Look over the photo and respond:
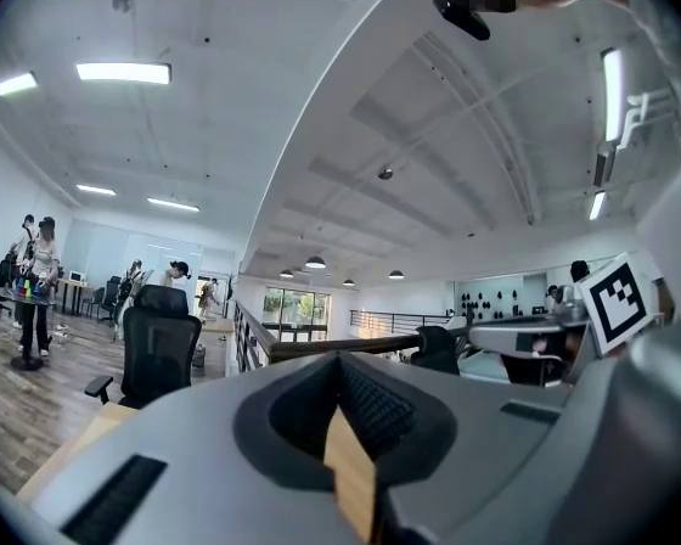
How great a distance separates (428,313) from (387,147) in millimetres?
5704

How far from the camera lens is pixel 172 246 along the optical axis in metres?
3.55

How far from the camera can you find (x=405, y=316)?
692.4 cm

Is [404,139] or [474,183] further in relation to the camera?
[474,183]

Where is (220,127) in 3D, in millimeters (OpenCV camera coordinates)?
(-1892, -2295, 2066)

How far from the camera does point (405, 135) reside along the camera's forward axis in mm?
2197

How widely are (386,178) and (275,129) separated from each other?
6.149ft

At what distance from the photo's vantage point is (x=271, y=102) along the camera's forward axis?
5.887 ft

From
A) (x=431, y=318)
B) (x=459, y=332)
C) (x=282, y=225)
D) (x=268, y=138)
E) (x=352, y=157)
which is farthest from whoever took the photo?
(x=431, y=318)

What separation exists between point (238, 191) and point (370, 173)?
10.279ft

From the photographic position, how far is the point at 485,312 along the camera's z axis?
16.981 ft

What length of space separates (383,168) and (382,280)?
18.642ft

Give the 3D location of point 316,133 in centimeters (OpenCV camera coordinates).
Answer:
(-13.7, -83.2, 91.7)

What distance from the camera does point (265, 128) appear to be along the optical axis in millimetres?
2225

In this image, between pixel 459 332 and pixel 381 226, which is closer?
pixel 459 332

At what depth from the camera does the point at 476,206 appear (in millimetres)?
3698

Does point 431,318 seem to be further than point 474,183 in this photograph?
Yes

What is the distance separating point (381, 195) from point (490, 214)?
10.165 ft

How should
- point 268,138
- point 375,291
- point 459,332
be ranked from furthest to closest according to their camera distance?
point 375,291
point 268,138
point 459,332

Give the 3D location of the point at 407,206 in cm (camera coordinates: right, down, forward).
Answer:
(168.5, -163.2, 422.9)

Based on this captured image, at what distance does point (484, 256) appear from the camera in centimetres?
486.8

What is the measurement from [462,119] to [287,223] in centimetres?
472.9

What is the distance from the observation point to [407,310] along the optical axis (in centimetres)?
690.2
